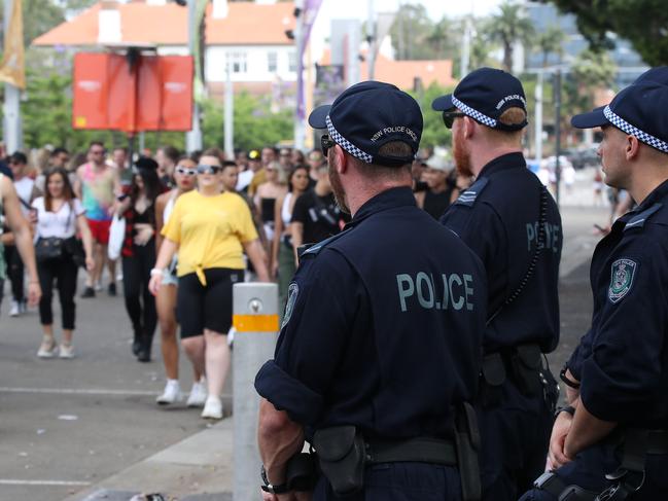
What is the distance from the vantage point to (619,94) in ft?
12.9

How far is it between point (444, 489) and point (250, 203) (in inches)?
361

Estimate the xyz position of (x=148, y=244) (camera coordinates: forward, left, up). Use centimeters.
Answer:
(1248, 175, 6)

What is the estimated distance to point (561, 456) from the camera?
397 centimetres

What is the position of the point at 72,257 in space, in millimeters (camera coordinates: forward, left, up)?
(12961, 2569, -71)

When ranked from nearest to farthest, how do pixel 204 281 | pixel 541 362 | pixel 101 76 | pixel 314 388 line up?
1. pixel 314 388
2. pixel 541 362
3. pixel 204 281
4. pixel 101 76

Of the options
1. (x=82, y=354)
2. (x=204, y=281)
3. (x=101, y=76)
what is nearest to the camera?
(x=204, y=281)

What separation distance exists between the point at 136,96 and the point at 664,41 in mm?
8272

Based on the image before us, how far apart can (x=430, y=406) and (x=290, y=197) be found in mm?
10873

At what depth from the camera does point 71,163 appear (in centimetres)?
2119

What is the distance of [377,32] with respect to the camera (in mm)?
25609

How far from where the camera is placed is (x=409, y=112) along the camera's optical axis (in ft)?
12.1

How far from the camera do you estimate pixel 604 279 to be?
3.79 m

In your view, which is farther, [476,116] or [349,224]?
[476,116]

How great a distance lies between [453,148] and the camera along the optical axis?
513 centimetres

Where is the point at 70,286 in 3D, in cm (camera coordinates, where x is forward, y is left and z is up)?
(1286, 257, -35)

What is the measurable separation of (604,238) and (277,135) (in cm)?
7542

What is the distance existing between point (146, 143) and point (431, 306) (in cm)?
6282

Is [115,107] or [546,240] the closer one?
[546,240]

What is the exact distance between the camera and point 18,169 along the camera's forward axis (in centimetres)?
1680

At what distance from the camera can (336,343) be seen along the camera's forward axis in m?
3.40

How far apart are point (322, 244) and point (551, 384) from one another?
1.69 meters

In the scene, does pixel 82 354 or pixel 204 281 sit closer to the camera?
pixel 204 281
